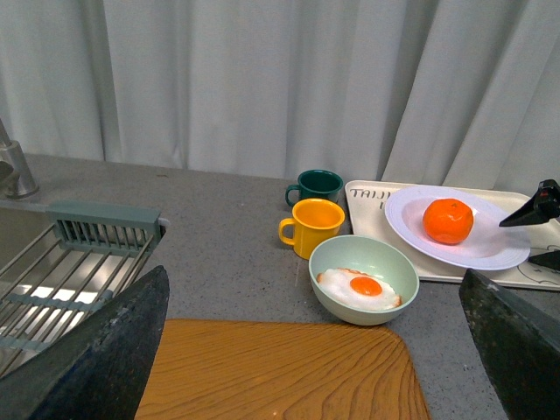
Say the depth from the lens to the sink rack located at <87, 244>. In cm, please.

62.1cm

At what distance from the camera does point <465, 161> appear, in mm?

662mm

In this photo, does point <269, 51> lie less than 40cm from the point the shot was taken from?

no

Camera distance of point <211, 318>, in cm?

42.5cm

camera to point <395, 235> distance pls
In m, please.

0.585m

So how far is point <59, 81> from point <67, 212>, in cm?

26.9cm

